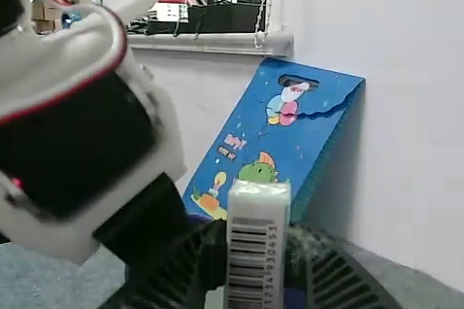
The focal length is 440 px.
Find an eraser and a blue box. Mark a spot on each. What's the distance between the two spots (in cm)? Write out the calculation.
Eraser: pixel (252, 282), depth: about 11.7 cm
Blue box: pixel (283, 147), depth: about 56.1 cm
Offset across the image: about 3.6 cm
Depth offset = 56.1 - 11.7 = 44.4 cm
Straight-line distance = sqrt(offset across the image^2 + depth offset^2) = sqrt(3.6^2 + 44.4^2) = 44.5 cm
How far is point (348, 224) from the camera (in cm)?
58.5
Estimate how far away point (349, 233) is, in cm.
58.7
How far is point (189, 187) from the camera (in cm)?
62.5
